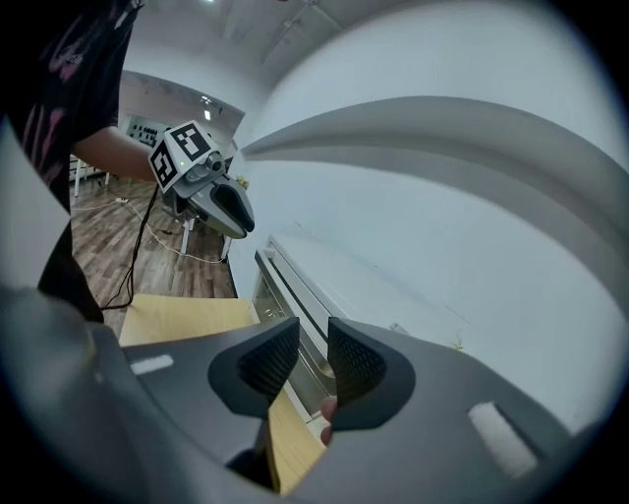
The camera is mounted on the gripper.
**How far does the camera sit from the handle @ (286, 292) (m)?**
From the viewpoint of this photo, the handle @ (286, 292) is 0.207 m away.

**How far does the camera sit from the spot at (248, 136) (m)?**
From the viewpoint of this photo, the spot at (248, 136) is 1.902 m away.

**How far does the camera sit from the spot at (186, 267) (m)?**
From the viewpoint of this photo, the spot at (186, 267) is 1.314 m away.

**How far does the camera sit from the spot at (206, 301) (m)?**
From the viewpoint of this photo, the spot at (206, 301) is 0.381 m away.

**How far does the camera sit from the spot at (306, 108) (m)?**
From the viewpoint of this photo, the spot at (306, 108) is 0.615 m away.

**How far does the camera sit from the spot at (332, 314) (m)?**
From the viewpoint of this photo, the spot at (332, 314) is 0.186 m away.

